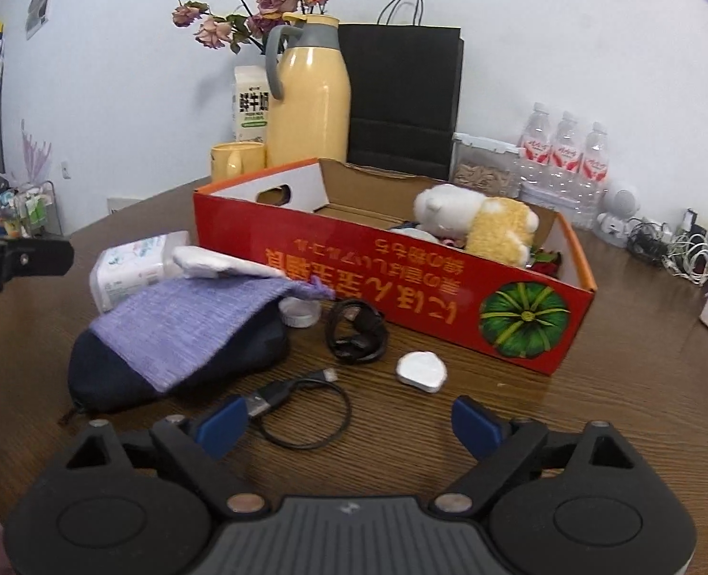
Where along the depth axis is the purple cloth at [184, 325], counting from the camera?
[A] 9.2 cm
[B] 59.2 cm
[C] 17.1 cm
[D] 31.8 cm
C
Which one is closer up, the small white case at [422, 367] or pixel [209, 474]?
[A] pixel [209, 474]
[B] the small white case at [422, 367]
A
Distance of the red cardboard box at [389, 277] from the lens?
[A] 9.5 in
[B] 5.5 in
A
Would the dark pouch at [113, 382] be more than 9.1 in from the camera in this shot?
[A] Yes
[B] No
B
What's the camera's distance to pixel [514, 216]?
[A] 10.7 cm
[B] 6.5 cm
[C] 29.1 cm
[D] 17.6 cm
C
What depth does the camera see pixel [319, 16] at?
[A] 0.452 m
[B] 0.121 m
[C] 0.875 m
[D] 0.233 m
A
